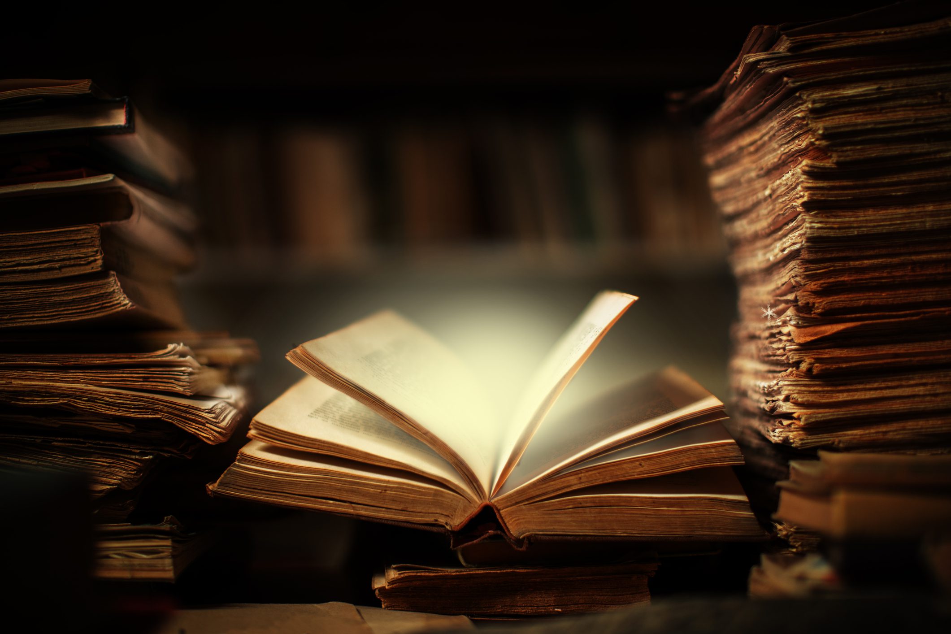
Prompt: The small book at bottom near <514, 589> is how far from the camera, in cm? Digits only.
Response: 32.9

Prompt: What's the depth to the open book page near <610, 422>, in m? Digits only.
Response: 0.356

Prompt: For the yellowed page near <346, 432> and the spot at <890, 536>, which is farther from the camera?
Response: yellowed page near <346, 432>

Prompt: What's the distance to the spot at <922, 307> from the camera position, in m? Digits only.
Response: 0.316

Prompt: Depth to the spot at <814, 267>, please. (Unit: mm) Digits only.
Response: 315

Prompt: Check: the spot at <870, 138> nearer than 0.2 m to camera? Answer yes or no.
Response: no

